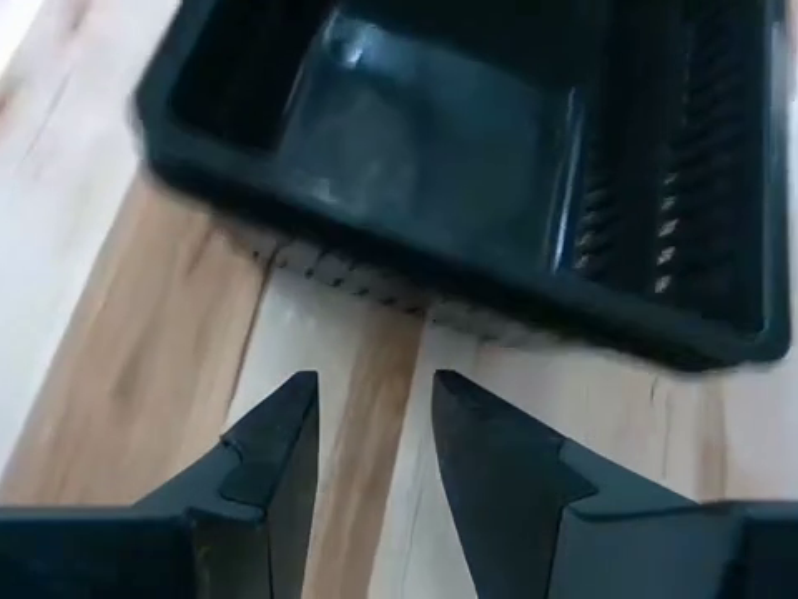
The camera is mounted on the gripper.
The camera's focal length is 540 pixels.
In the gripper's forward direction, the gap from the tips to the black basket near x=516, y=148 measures 3.1 inches.
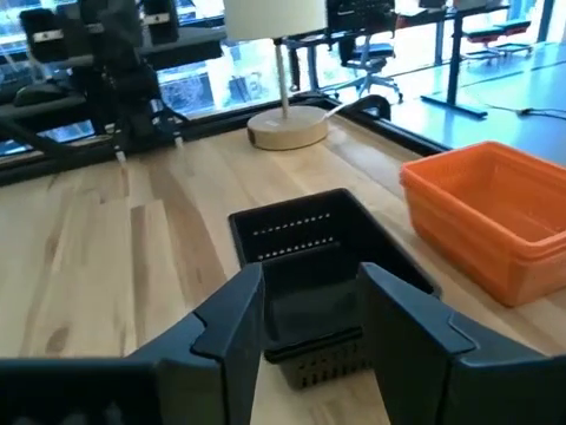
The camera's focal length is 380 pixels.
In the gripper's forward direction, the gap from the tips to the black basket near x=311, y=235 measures 9.5 inches.
